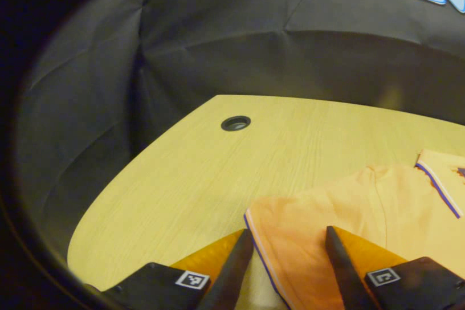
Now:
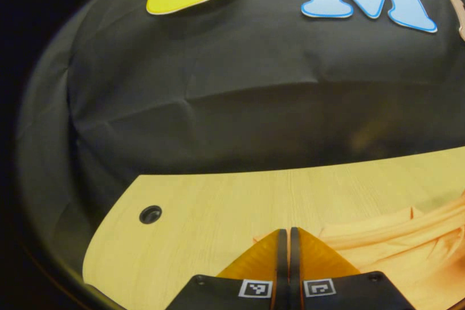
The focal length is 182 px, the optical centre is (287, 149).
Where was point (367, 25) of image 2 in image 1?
[458, 15]
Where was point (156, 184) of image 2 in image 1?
[242, 99]
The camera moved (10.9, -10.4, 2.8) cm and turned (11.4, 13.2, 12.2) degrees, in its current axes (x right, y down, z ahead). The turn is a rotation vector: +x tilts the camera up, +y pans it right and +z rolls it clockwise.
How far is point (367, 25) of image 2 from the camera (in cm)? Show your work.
Same point in image 1: (458, 15)
Lens distortion: too large to triangulate
Depth by eye ≈ 25.6 cm
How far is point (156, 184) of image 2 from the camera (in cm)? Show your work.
Same point in image 1: (242, 99)
Lens distortion: too large to triangulate
Depth by eye ≈ 34.3 cm
